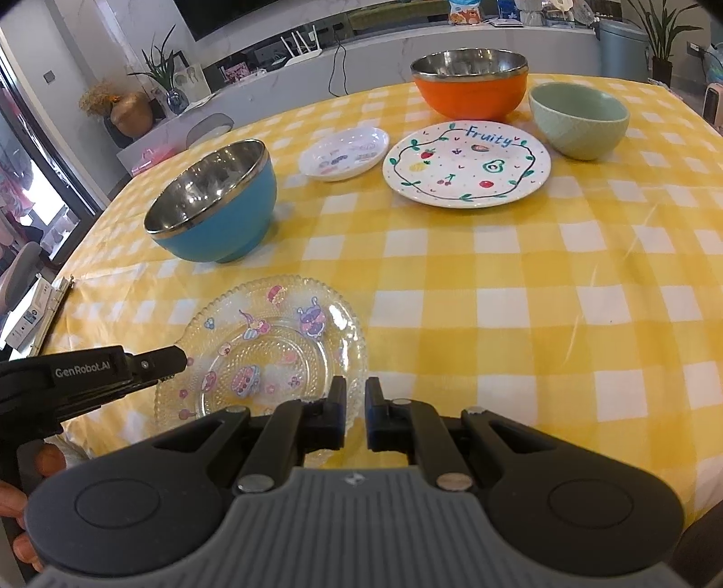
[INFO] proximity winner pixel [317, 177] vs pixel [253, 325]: pixel [253, 325]
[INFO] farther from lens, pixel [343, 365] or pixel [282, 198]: pixel [282, 198]
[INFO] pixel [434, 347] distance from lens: 0.180 metres
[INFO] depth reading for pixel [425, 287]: 0.205 metres
